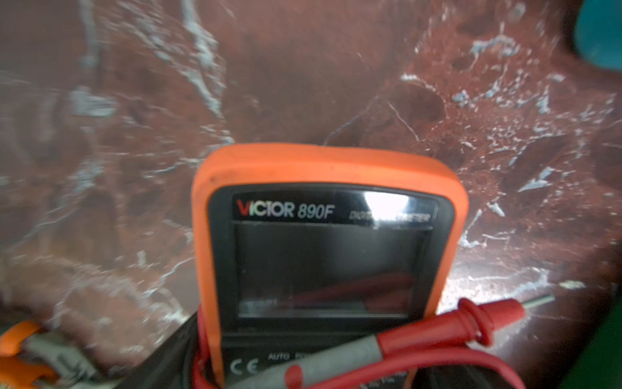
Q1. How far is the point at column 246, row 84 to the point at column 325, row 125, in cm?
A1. Best guess: 5.0 centimeters.

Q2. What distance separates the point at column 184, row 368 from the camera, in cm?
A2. It's about 6.8 centimeters away.

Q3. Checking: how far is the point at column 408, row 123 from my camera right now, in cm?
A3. Roughly 11.5 centimeters.

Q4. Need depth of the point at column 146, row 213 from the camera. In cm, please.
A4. 14.7 centimeters, roughly.

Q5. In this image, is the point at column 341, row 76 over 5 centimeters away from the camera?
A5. Yes

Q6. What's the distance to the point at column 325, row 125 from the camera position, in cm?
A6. About 12.1 centimeters.

